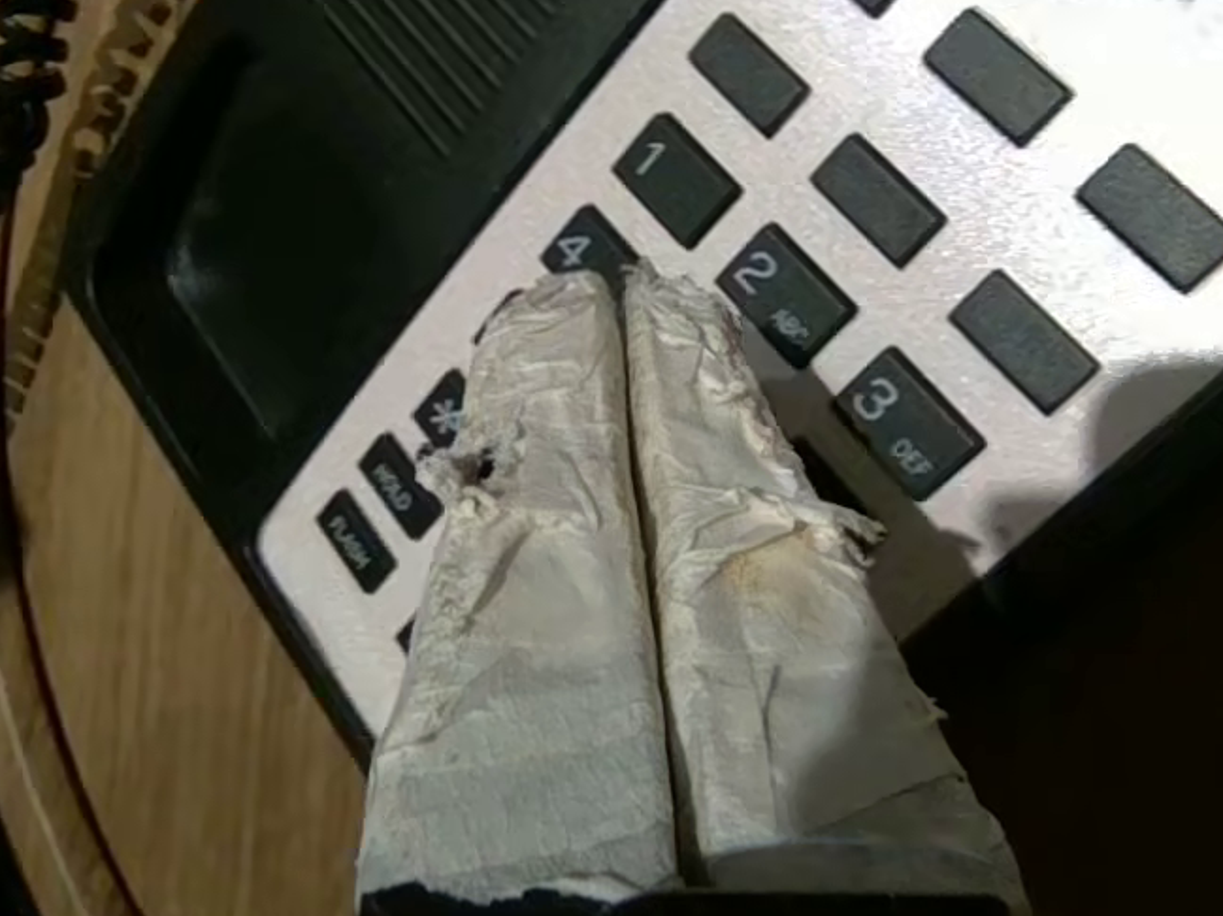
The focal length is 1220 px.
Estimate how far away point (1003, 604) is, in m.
0.130
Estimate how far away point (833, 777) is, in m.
0.074
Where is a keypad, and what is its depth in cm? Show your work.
Pixel: (777, 283)
Edges: (739, 251), (828, 340)
Span in the image = √((828 − 739)² + (340 − 251)²) = 126 px
True span ≈ 1.5 cm
Distance = focal length × true span ÷ span in the image = 1220 × 1.5 ÷ 126 = 14.5 cm
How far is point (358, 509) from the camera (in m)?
0.185
